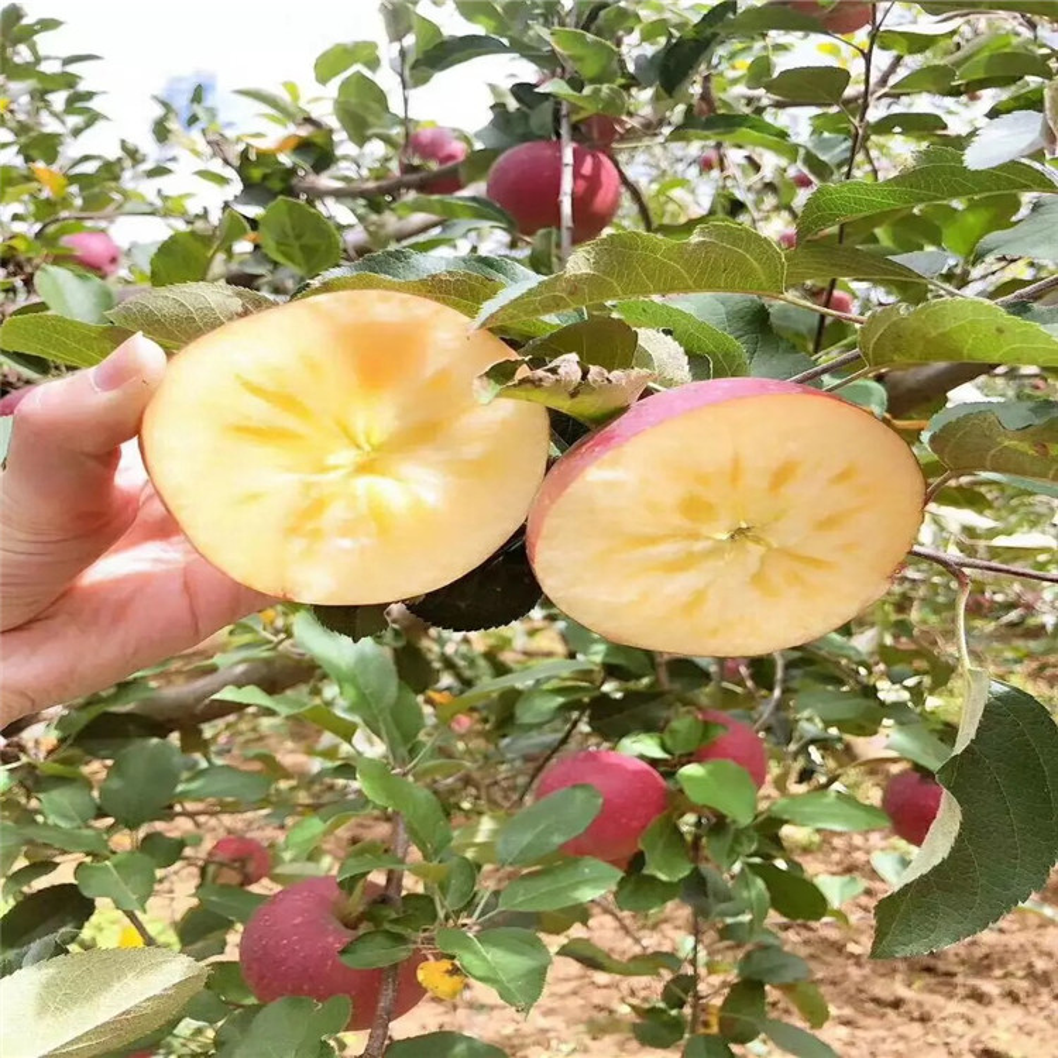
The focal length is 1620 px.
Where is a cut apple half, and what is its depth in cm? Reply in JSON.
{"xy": [344, 449], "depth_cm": 39.1}
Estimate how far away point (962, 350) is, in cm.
35.4
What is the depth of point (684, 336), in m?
0.41
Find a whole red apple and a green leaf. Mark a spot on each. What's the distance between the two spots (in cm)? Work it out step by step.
Whole red apple: pixel (313, 952), depth ≈ 60.2 cm
Green leaf: pixel (649, 272), depth ≈ 36.0 cm
Offset across the image ≈ 23.9 cm
Depth offset = 60.2 - 36.0 = 24.2 cm
Straight-line distance = √(offset across the image² + depth offset²) = √(23.9² + 24.2²) = 34.0 cm
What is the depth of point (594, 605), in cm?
38.2
